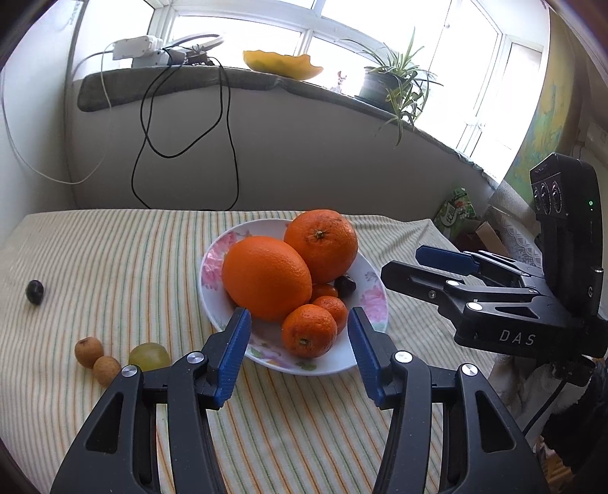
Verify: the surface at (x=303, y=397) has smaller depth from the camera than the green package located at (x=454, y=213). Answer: yes
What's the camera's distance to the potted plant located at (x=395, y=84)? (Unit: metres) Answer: 0.400 m
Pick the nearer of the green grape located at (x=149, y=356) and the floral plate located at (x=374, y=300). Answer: the green grape
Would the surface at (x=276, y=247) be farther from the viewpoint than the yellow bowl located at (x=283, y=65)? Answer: no
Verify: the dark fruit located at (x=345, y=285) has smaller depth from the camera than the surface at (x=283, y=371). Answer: no
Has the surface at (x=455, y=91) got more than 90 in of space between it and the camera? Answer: no
